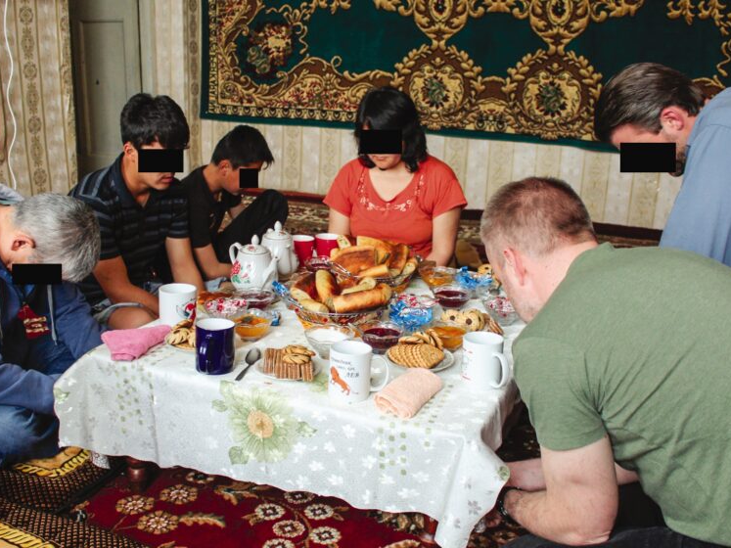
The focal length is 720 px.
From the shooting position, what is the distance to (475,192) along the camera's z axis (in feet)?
14.9

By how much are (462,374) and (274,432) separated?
14.7 inches

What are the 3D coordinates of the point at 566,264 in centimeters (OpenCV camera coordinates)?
(32, -1, 117)

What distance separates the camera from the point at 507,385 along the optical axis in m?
1.36

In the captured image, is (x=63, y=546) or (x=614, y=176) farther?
(x=614, y=176)

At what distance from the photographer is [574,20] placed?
13.1 ft

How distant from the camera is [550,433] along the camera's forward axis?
105 centimetres

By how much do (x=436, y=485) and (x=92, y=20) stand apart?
445cm

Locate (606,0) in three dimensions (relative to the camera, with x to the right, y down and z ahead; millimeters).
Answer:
(1301, -1480, 3935)

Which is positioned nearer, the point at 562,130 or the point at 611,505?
the point at 611,505

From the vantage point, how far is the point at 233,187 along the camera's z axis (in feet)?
8.72

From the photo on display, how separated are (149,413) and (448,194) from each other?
1.49m

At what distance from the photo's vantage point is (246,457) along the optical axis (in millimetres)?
1339

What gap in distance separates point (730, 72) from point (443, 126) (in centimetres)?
156

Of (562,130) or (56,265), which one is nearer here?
(56,265)

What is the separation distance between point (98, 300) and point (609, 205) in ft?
10.1

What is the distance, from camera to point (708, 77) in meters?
3.91

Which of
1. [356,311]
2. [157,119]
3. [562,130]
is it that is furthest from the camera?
[562,130]

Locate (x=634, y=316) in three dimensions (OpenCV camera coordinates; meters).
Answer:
(0.38, 0.06, 1.02)

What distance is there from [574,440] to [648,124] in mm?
911

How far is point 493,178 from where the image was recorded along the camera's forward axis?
4.46 m

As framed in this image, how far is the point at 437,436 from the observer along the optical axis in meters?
1.20

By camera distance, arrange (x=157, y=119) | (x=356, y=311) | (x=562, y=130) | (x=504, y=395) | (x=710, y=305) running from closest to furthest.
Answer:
1. (x=710, y=305)
2. (x=504, y=395)
3. (x=356, y=311)
4. (x=157, y=119)
5. (x=562, y=130)
